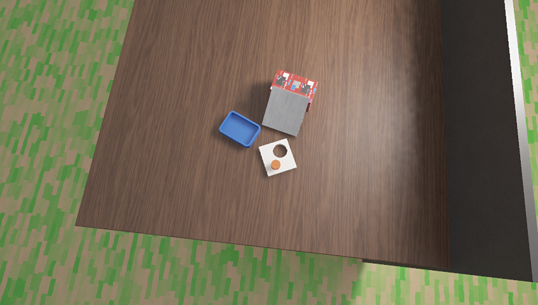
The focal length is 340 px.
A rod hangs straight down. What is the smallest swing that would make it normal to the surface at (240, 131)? ~0 deg
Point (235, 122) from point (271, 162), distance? ~0.180 m
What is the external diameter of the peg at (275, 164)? ~0.029 m
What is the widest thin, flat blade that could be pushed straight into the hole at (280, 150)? ~0.046 m
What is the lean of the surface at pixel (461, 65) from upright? ~0 deg
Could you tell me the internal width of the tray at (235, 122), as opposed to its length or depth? ~0.070 m
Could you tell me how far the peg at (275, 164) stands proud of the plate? ~0.015 m
